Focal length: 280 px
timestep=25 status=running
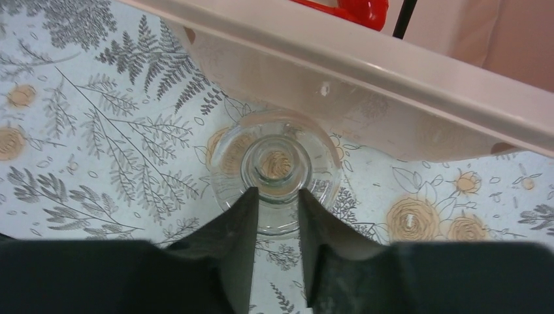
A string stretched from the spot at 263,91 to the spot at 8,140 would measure 20.5cm.
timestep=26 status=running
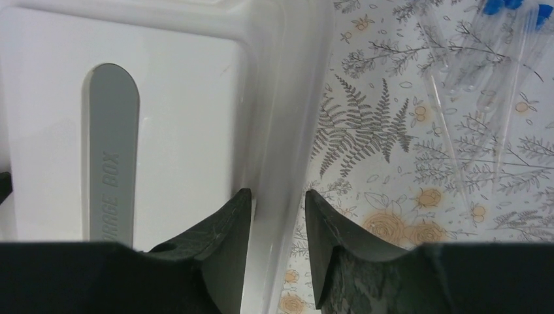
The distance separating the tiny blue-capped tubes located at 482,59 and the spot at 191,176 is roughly 25.2cm.
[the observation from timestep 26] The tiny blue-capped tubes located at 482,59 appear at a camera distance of 23.4cm.
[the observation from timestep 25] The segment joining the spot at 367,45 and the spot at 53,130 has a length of 24.6cm.
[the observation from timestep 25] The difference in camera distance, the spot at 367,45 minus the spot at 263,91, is -10.0cm.
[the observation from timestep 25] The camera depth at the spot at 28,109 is 22.1cm.
